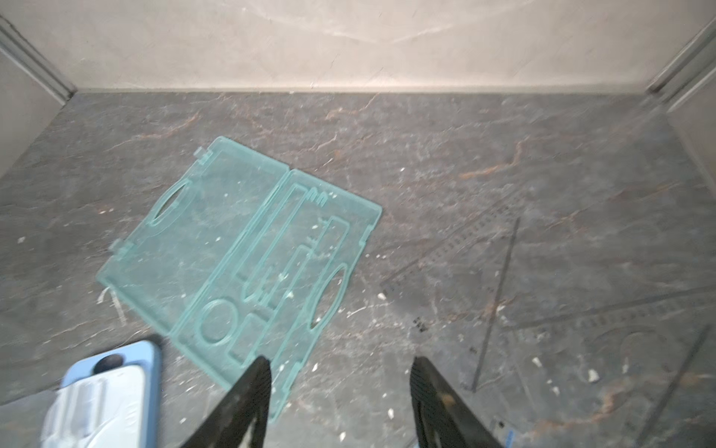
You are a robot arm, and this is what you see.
Q1. Sideways, where's the ruler near column 478, row 230 compared to the fingertips in inches? Answer in JSON. Use signs: + is right.
A1. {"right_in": 6.6}

